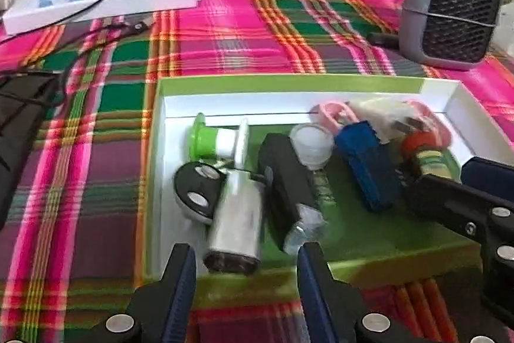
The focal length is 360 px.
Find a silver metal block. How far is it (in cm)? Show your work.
Location: (238, 225)
Endpoints: (213, 217), (262, 228)
Apparent size = sqrt((262 - 213)^2 + (228 - 217)^2) = 50 px
Real size ≈ 2.2 cm
Distance from the camera = focal length * real size / apparent size = 360 * 2.2 / 50 = 15.8 cm
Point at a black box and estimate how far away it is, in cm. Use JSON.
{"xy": [291, 178], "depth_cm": 18.0}
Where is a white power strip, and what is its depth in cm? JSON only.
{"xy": [102, 7], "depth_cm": 38.8}
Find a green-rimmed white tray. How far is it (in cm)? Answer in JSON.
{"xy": [303, 84], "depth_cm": 24.9}
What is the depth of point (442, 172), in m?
0.18
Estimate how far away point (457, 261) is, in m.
0.17
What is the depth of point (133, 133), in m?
0.24
